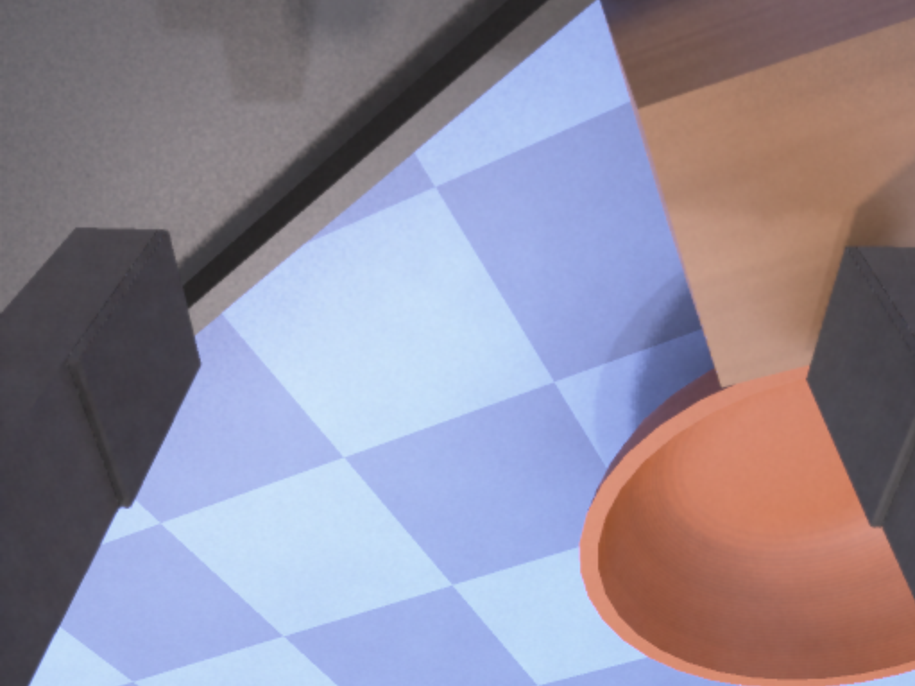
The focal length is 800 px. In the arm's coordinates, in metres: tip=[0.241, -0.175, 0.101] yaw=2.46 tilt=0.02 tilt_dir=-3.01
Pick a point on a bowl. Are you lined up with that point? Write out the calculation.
Bowl: pixel (747, 545)
Where the gripper would land: (505, 141)
Gap right in the image ~ 0.048 m
Gap up in the image ~ -0.082 m
Image right, in the arm's axes = (cos(yaw), sin(yaw)) = (cos(2.46), sin(2.46)) = (-0.777, 0.630)
Image up, in the arm's axes = (-sin(yaw), cos(yaw)) = (-0.630, -0.777)
Move = gap right * image right + gap up * image up = 0.048 * (-0.777, 0.630) + (-0.082) * (-0.630, -0.777) = (0.014, 0.094) m
Target = tip + move = (0.241, -0.175) + (0.014, 0.094) = (0.255, -0.081) m
Distance to move = sqrt(0.014**2 + 0.094**2) = 0.095 m
Lined up (within 0.02 m)? 0.095 >= 0.02, so no
